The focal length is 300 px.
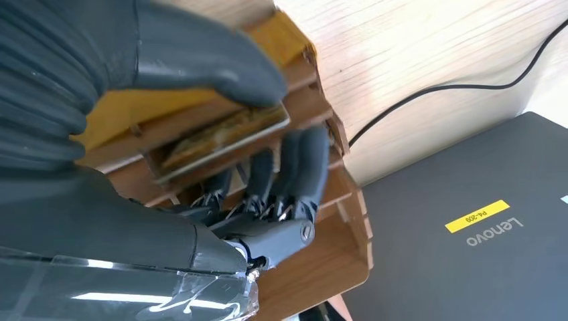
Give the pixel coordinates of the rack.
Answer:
(322, 228)

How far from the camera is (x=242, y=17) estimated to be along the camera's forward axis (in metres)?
0.210

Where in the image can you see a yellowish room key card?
[228, 134]
